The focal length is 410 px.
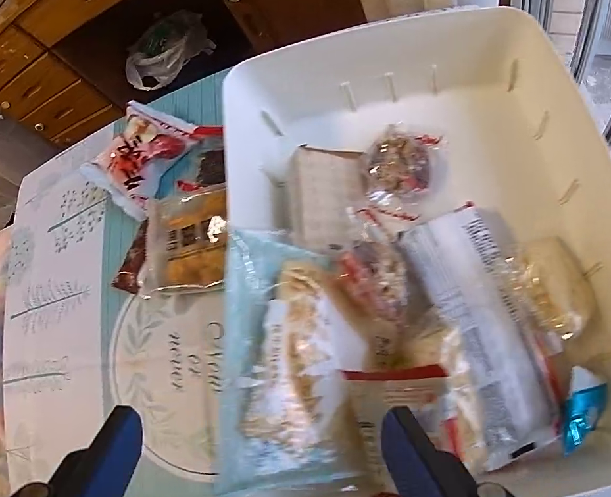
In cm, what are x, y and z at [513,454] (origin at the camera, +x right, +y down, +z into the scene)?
(13.3, 12.0, 20.1)

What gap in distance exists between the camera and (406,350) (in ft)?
0.745

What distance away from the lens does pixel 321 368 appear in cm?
21.0

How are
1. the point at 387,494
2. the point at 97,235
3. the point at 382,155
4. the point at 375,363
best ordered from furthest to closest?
the point at 97,235 → the point at 382,155 → the point at 375,363 → the point at 387,494

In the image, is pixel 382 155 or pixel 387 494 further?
pixel 382 155

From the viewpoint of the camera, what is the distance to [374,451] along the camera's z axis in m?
0.206

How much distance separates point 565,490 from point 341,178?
256 millimetres

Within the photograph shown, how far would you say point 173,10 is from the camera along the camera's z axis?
1212 mm

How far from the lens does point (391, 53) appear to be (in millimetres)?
288

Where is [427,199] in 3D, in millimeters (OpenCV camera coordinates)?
(95, -40, 305)

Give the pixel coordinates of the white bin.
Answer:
(609, 220)

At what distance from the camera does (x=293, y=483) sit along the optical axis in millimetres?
190

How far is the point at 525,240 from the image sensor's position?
0.273 meters

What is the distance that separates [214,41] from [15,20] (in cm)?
69.8

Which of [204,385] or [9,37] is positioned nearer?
[204,385]

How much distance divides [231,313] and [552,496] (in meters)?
0.201

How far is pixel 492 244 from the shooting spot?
0.242 meters

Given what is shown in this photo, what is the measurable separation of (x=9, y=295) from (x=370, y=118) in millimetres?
491
